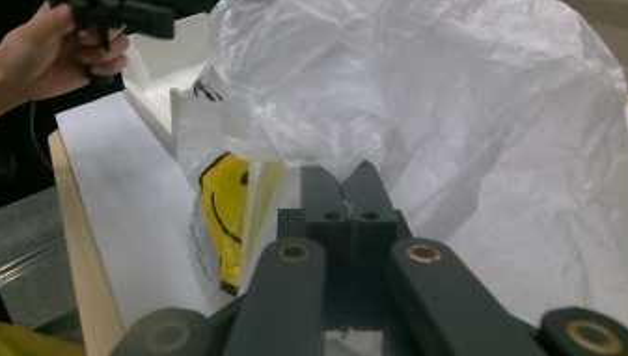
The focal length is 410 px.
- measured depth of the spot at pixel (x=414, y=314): 63 mm.
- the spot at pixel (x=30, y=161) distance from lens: 1326 mm.
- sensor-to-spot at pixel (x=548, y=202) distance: 147 mm.
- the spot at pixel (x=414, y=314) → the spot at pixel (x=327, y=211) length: 30 mm.
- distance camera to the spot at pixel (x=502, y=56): 143 mm.
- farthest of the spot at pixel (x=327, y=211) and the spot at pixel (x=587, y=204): The spot at pixel (x=587, y=204).
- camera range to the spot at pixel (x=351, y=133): 133 mm.
